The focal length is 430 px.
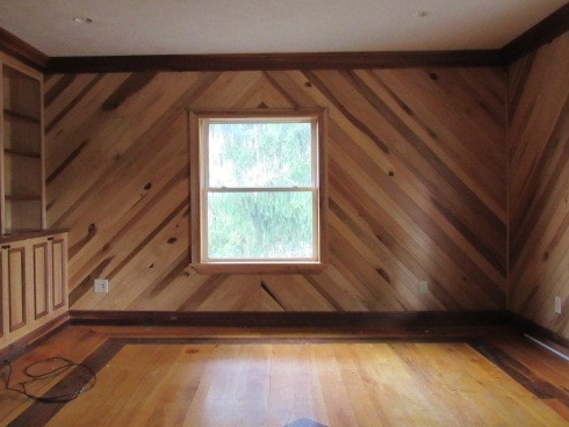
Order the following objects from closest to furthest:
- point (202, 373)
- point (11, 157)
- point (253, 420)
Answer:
point (253, 420) → point (202, 373) → point (11, 157)

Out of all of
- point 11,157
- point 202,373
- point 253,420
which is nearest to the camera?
point 253,420

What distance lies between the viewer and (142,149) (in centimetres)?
394

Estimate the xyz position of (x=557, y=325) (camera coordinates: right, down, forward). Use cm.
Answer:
(208, 85, 330)

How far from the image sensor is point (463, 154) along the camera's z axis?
3.93 metres

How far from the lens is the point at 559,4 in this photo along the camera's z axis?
293 cm

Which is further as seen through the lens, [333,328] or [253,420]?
[333,328]

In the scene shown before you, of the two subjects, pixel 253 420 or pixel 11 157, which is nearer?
pixel 253 420

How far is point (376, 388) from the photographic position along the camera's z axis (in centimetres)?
271

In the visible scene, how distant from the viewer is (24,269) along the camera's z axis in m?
3.30

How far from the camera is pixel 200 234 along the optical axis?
3954 millimetres

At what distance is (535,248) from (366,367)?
178 cm

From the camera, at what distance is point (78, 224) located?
3.98 metres

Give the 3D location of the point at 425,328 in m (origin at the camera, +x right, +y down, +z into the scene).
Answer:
(1.27, 1.04, 3.89)

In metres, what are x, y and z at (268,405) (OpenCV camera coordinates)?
(-0.09, 1.12, 2.50)

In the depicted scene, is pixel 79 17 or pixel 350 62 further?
pixel 350 62

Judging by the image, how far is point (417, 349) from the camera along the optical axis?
3373mm

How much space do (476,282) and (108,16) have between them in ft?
12.4

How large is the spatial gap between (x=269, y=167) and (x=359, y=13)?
1.56 m

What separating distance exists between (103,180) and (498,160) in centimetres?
366

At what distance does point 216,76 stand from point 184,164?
0.87m

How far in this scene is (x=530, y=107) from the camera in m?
3.58

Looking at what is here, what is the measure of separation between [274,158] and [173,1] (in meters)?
1.64
